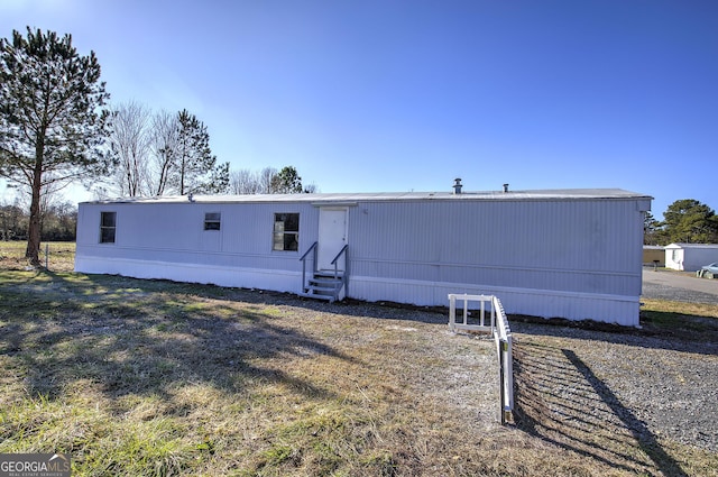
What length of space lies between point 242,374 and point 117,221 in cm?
1123

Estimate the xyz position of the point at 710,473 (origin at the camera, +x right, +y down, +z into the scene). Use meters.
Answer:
(2.38, 1.59, 2.35)

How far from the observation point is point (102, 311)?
6.65 metres

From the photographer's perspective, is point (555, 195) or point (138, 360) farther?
point (555, 195)

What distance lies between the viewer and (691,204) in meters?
38.5

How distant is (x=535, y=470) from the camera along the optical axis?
7.54ft

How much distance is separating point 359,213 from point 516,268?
4004 millimetres

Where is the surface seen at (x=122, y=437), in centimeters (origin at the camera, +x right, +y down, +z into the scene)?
(-171, 144, 251)

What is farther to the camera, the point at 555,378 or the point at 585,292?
the point at 585,292

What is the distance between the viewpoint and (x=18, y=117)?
12180 mm

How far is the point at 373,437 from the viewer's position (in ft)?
8.71

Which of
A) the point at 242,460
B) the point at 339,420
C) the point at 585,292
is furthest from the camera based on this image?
the point at 585,292

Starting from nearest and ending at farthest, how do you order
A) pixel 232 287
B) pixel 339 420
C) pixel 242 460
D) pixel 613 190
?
1. pixel 242 460
2. pixel 339 420
3. pixel 613 190
4. pixel 232 287

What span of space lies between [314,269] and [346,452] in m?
7.28

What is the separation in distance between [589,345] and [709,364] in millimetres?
1390

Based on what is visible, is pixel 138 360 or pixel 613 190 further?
pixel 613 190

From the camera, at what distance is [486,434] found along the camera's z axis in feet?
8.95

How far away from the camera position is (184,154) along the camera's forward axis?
75.9ft

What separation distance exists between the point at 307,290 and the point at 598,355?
6.47 meters

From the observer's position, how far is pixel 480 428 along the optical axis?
9.29 ft

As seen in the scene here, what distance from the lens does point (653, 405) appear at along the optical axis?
3412 millimetres

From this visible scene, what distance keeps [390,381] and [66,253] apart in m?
24.0

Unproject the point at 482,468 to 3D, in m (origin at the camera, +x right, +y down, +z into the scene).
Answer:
(0.82, 1.53, 2.30)
